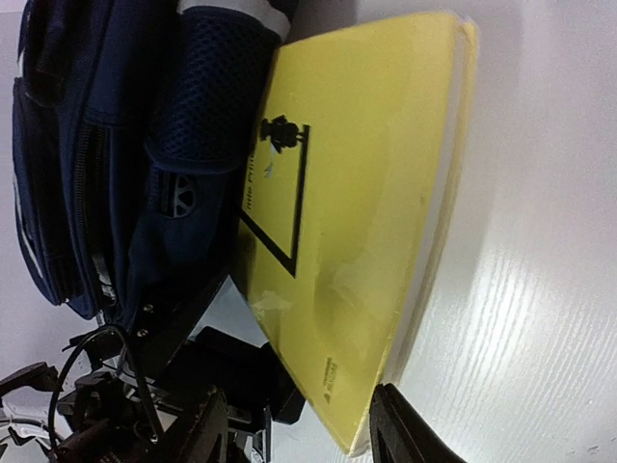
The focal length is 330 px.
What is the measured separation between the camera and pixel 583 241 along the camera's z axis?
10.7cm

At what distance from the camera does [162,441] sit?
0.061 m

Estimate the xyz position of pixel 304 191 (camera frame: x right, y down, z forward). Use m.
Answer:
(0.001, -0.016, 0.127)

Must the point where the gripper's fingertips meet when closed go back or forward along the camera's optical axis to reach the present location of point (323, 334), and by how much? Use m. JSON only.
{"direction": "forward", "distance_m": 0.027}

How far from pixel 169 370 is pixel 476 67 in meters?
0.232

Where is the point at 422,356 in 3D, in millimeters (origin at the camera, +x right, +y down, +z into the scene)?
(71, 72, 176)

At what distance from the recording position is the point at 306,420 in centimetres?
27.1

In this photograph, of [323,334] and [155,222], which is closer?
[323,334]

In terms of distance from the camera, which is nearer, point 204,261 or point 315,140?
point 315,140

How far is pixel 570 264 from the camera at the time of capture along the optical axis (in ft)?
0.371

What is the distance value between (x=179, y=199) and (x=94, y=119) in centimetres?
6.1

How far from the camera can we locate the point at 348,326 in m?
0.108

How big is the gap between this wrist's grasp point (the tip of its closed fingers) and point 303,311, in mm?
44

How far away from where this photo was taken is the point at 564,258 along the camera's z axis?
0.115 metres

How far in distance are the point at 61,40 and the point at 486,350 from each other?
0.868ft

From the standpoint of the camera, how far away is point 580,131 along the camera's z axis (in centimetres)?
9.9

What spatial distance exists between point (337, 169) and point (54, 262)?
178mm

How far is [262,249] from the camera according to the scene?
163 millimetres

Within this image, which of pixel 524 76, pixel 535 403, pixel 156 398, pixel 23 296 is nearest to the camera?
pixel 524 76

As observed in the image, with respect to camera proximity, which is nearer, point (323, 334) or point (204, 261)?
point (323, 334)

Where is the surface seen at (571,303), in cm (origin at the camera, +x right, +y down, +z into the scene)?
(12.3, 3.2, 11.5)

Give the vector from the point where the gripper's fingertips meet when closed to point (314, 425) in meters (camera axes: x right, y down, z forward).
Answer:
(0.010, 0.122, 0.170)

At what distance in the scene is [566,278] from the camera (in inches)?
4.54

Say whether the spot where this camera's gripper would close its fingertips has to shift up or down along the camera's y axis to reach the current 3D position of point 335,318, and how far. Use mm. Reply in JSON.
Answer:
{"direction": "up", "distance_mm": 21}

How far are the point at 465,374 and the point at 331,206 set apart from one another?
0.129 meters

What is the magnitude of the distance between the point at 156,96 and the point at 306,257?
0.111 m

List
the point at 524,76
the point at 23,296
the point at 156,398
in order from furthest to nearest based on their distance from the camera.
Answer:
1. the point at 23,296
2. the point at 156,398
3. the point at 524,76
